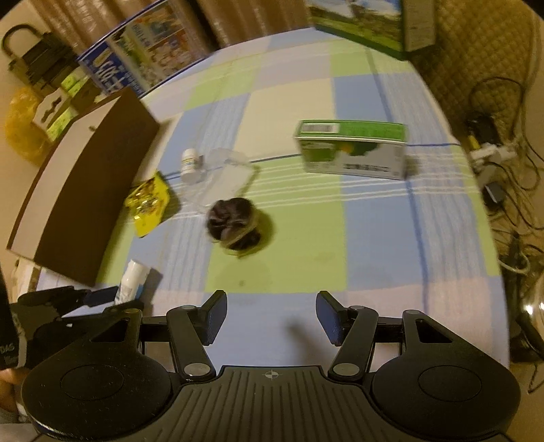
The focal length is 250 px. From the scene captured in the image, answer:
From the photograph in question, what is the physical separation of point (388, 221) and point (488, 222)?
119mm

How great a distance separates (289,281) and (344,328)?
0.149 meters

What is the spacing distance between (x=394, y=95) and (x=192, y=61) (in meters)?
0.521

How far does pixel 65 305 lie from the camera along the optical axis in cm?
19.3

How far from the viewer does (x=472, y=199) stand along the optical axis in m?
0.212

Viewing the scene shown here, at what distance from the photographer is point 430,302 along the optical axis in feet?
0.621

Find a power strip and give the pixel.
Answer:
(490,153)

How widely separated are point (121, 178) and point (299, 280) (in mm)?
341

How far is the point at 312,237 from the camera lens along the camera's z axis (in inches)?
10.00

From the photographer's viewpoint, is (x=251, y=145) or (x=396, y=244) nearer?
(x=396, y=244)

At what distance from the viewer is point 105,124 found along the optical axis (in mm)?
316

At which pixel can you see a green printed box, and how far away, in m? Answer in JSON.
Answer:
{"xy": [360, 24], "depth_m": 0.340}

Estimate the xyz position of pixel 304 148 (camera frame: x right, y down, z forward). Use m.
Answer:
(0.034, -0.092, 0.260)

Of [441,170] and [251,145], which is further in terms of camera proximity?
[251,145]

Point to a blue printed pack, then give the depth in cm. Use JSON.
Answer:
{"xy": [135, 47], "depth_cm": 43.0}

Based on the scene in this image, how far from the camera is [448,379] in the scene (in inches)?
1.76

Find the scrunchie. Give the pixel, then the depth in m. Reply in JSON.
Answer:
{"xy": [235, 223], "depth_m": 0.247}

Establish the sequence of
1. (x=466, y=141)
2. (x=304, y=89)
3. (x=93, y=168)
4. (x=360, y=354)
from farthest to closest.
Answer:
1. (x=466, y=141)
2. (x=304, y=89)
3. (x=93, y=168)
4. (x=360, y=354)

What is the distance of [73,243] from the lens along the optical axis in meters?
0.283

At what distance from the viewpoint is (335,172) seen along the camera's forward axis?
0.277 m

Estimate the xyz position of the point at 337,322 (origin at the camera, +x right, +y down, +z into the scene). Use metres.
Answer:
(0.026, 0.036, 0.096)
